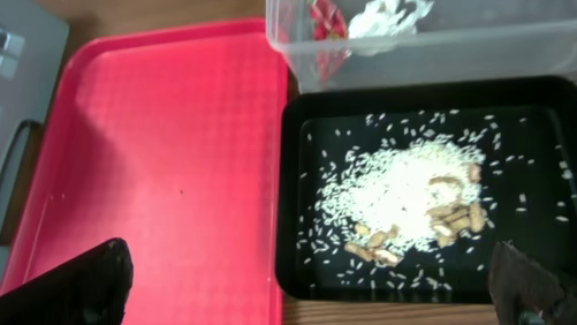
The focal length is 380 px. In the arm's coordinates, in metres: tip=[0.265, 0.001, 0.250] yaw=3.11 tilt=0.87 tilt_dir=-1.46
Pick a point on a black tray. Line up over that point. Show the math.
Black tray: at (537, 105)
Spot straight below the gripper: (360, 281)
Error right in the picture ≈ 0.178 m
Error up in the picture ≈ 0.156 m
Picture right, in the arm's axes = (cos(yaw), sin(yaw)) = (cos(3.11), sin(3.11)) = (-1.000, 0.032)
Picture up, in the arm's axes = (-sin(yaw), cos(yaw)) = (-0.032, -1.000)
Move = error right × picture right + error up × picture up = 0.178 × (-1.000, 0.032) + 0.156 × (-0.032, -1.000) = (-0.183, -0.150) m
Target = tip + move = (0.265, 0.001) + (-0.183, -0.150) = (0.082, -0.149) m
Length of the move = √((-0.183)² + (-0.150)²) = 0.237 m
Lined up already (within 0.02 m)? 0.237 ≥ 0.02, so no
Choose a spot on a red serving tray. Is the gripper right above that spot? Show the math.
Red serving tray: at (156, 175)
Spot straight below the gripper: (360, 281)
Error right in the picture ≈ -0.217 m
Error up in the picture ≈ 0.106 m
Picture right, in the arm's axes = (cos(yaw), sin(yaw)) = (cos(3.11), sin(3.11)) = (-1.000, 0.032)
Picture up, in the arm's axes = (-sin(yaw), cos(yaw)) = (-0.032, -1.000)
Move = error right × picture right + error up × picture up = -0.217 × (-1.000, 0.032) + 0.106 × (-0.032, -1.000) = (0.214, -0.113) m
Target = tip + move = (0.265, 0.001) + (0.214, -0.113) = (0.479, -0.112) m
Length of the move = √(0.214² + (-0.113)²) = 0.242 m
Lined up (within 0.02 m)? 0.242 ≥ 0.02, so no
